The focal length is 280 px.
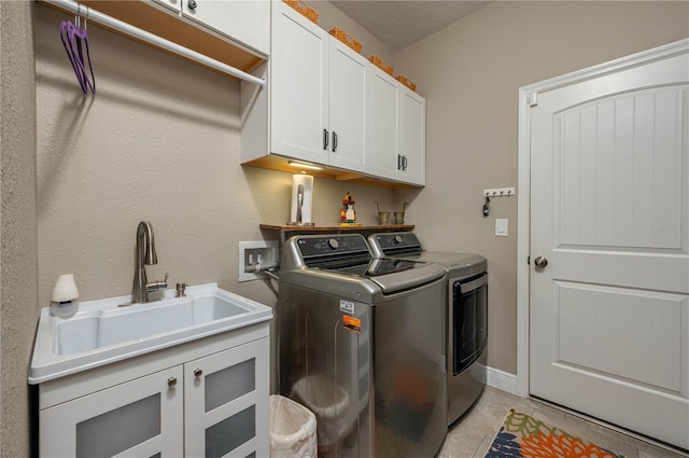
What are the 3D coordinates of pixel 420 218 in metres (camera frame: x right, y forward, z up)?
(0.69, 2.59, 0.10)

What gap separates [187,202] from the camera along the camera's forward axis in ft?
4.71

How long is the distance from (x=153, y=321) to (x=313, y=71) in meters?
1.50

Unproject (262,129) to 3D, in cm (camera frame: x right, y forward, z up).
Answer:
(-43, 148, 52)

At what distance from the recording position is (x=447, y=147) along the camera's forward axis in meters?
2.41

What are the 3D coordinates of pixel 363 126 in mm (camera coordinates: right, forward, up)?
(128, 1931, 697)

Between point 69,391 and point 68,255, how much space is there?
0.62 m

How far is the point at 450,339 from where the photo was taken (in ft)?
5.32

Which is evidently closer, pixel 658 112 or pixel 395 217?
pixel 658 112

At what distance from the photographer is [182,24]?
120cm

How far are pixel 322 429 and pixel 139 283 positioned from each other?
1.08 meters

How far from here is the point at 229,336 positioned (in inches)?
41.9

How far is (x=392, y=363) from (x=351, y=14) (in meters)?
2.55

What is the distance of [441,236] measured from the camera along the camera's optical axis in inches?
96.1

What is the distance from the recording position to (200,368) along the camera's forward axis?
0.99m

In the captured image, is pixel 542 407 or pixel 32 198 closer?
pixel 32 198

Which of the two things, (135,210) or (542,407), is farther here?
(542,407)

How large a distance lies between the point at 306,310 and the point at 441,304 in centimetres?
74

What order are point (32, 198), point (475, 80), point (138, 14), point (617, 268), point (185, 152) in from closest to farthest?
point (32, 198), point (138, 14), point (185, 152), point (617, 268), point (475, 80)

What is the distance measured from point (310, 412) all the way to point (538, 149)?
218 centimetres

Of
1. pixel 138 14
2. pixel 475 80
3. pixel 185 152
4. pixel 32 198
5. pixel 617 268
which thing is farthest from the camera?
pixel 475 80

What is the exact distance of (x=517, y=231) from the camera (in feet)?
6.69

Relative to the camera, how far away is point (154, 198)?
1333 mm
